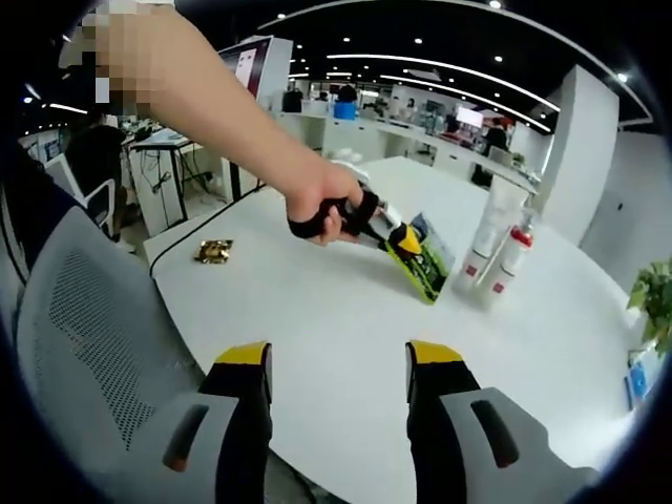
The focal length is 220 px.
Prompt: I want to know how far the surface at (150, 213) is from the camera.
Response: 1293 mm

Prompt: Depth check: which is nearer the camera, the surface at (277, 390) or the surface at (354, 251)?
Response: The surface at (277, 390)

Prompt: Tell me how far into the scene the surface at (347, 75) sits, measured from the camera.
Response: 4419 mm

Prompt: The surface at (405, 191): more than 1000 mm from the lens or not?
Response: No

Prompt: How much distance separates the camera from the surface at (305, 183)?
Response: 222 mm

